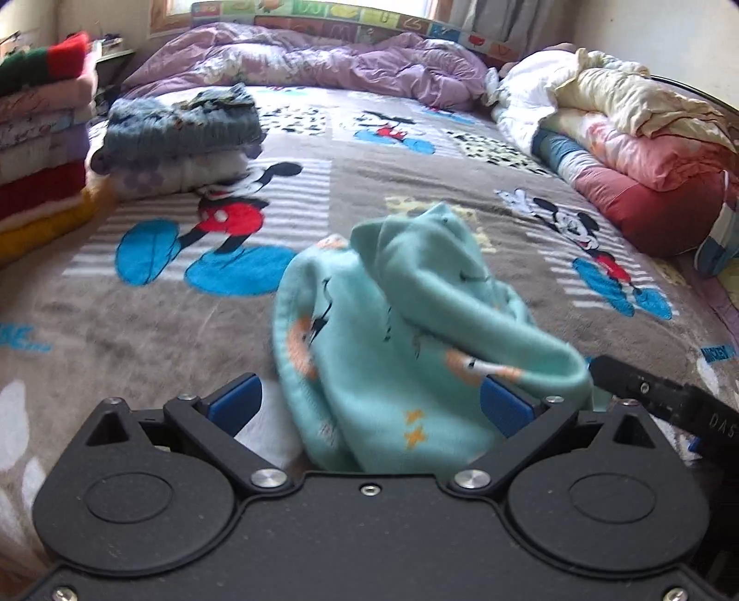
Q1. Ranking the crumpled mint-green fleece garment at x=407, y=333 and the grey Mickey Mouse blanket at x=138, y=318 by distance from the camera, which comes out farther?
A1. the grey Mickey Mouse blanket

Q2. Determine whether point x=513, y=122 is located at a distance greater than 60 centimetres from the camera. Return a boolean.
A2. true

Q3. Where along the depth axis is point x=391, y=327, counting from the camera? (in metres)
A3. 0.213 metres

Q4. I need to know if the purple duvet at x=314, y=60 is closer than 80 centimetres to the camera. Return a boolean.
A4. false

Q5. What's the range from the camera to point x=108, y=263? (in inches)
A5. 11.4 inches

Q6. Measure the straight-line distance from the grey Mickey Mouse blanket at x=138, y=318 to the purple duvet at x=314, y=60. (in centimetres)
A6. 134.6 centimetres

